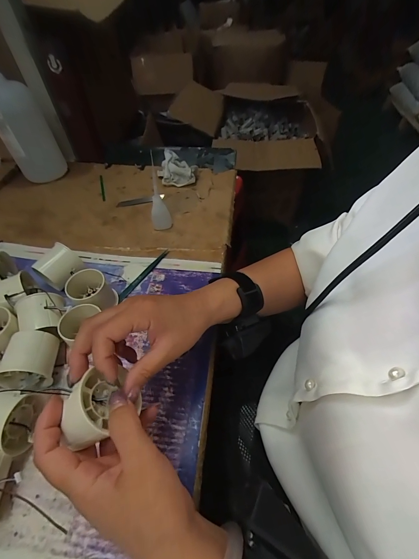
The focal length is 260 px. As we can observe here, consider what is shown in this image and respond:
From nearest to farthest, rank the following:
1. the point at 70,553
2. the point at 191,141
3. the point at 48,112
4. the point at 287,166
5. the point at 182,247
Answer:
the point at 70,553, the point at 182,247, the point at 48,112, the point at 287,166, the point at 191,141

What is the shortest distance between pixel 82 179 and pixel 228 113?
4.536 feet

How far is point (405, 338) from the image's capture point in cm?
18.4

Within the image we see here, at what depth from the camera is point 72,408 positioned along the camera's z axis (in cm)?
20.4

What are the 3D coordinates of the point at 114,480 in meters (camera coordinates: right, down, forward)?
(-0.064, 0.135, 0.177)

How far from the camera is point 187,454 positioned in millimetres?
269

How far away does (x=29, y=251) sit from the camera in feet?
1.49

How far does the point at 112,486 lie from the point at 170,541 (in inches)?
1.92

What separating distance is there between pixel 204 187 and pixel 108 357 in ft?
1.50

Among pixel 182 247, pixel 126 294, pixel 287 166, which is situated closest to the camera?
pixel 126 294

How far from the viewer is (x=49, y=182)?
23.44 inches

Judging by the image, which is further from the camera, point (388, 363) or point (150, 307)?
point (150, 307)

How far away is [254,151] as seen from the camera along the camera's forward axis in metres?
1.25

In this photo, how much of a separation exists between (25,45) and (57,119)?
13.3 cm

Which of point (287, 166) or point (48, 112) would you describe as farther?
point (287, 166)

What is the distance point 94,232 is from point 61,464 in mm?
389

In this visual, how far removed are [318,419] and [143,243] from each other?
36.8cm

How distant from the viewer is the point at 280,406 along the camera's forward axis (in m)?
0.30

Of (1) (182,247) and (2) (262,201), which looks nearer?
(1) (182,247)

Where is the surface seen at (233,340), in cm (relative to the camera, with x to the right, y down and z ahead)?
(2.8, 7.1, 30.4)

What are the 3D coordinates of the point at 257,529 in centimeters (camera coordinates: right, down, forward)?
(3.4, 17.6, 18.6)

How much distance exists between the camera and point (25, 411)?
275 millimetres

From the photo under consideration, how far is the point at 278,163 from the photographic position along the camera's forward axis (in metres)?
1.15
